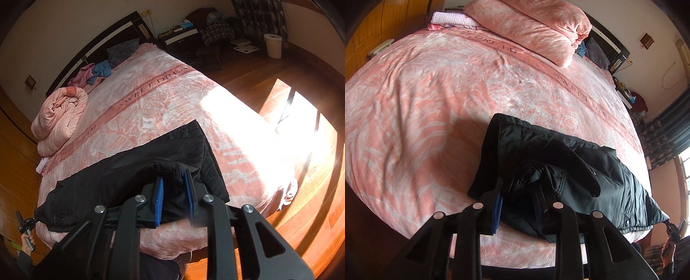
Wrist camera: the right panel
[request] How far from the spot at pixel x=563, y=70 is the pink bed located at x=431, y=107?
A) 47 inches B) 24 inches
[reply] B
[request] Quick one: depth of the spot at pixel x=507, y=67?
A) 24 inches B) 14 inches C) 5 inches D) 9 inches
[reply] B
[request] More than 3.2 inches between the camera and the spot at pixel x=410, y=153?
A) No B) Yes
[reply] B
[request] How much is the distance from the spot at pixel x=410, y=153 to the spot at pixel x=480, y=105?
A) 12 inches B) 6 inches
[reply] B
